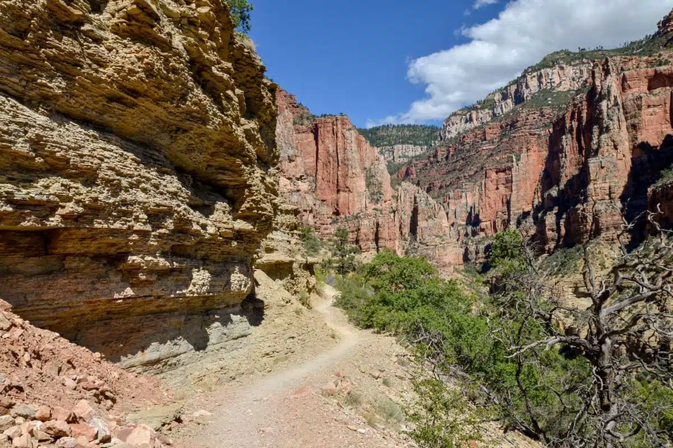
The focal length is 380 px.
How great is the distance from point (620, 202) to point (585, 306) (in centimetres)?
3048

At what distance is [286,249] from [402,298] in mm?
8350

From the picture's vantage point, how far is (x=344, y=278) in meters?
48.2

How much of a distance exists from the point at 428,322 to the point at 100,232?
16280mm

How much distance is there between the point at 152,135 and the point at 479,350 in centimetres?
1382

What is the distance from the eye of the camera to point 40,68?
707 centimetres

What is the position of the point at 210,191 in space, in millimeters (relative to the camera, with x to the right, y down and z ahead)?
(-4156, -1064, 12438)

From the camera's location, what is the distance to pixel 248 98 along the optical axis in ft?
49.2

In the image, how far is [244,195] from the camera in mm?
13109

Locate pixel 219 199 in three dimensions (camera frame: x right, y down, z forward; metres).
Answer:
(-3.88, -0.81, 12.44)

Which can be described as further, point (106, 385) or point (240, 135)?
point (240, 135)

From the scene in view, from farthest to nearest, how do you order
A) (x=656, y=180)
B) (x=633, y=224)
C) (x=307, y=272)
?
(x=656, y=180)
(x=307, y=272)
(x=633, y=224)

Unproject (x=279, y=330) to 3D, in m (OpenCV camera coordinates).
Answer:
(-2.17, 4.07, 14.34)

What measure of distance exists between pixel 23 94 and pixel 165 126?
10.7 feet

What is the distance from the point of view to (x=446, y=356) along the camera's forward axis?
53.0 ft

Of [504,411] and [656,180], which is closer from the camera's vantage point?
[504,411]

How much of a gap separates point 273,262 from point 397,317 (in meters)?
7.92

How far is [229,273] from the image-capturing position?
12.2 metres

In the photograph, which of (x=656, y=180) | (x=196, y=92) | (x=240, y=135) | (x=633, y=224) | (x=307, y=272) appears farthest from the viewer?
(x=656, y=180)

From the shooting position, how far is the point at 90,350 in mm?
7875

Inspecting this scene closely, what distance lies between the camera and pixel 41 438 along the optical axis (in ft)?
14.2

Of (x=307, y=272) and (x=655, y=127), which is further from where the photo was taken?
(x=655, y=127)

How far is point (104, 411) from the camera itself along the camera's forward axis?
6.59 metres
